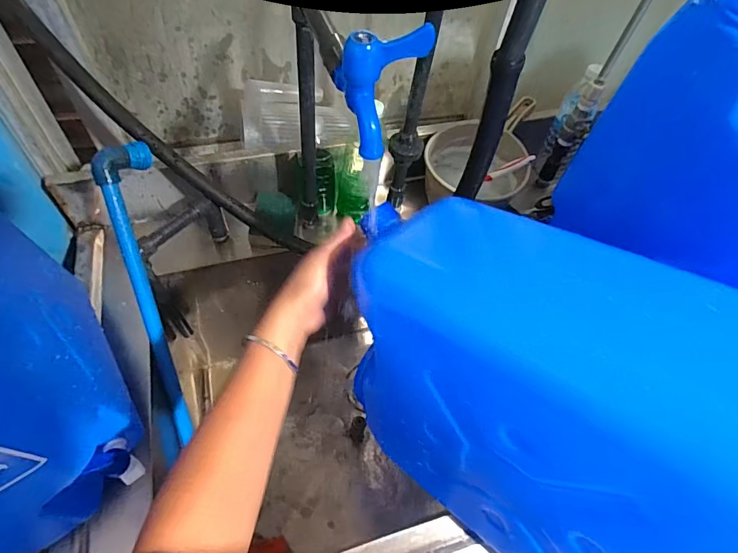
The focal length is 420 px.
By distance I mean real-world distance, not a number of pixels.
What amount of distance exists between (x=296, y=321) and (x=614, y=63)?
0.61 metres

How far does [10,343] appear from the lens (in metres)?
0.32

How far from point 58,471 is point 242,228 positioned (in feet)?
1.34

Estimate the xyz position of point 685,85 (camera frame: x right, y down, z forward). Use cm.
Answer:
(30.2, -18.2, 40.4)

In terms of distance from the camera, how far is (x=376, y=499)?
2.699ft

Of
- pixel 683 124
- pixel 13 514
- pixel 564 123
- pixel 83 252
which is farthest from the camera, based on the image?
pixel 564 123

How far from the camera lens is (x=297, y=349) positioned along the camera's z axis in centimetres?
41.4

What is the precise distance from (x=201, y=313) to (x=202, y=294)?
0.151 ft

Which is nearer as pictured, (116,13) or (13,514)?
(13,514)

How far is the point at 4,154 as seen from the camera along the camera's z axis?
0.58 meters

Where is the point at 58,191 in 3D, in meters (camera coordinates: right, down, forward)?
(-0.455, -0.125, 0.623)

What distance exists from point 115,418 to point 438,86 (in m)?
0.76

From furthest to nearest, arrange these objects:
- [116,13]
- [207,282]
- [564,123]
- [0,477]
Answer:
[207,282], [564,123], [116,13], [0,477]

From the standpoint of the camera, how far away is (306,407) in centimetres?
85.4

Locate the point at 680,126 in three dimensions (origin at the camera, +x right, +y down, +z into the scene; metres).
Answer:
(0.301, -0.145, 0.410)

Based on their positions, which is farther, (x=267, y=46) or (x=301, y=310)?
(x=267, y=46)

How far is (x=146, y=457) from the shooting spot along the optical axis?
1.793 feet

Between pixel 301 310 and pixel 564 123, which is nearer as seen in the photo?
pixel 301 310

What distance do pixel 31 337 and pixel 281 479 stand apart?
1.913ft

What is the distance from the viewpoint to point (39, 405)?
0.33 m

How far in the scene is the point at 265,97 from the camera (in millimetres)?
681

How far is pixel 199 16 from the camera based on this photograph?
630mm

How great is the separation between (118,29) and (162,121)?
0.14 meters
